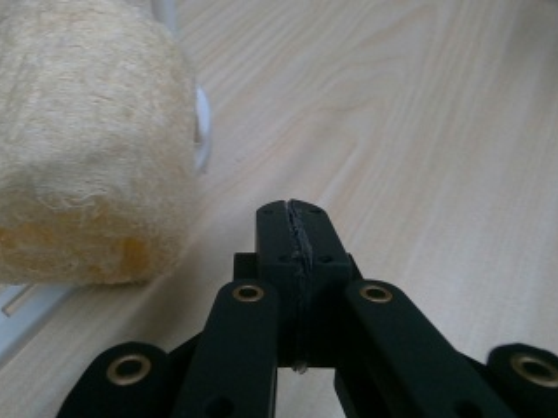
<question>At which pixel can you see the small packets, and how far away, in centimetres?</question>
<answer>No small packets in view</answer>
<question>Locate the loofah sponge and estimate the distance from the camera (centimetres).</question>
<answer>(63,147), 8 cm</answer>
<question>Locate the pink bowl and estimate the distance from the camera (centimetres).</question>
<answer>No pink bowl visible</answer>
